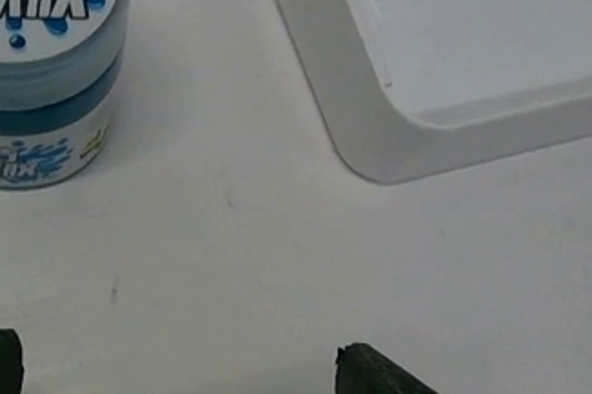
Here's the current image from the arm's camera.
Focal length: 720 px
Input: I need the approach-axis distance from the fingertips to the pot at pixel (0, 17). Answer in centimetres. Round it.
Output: roughly 8cm
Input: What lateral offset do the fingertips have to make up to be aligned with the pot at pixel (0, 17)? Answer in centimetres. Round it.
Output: left by 4cm
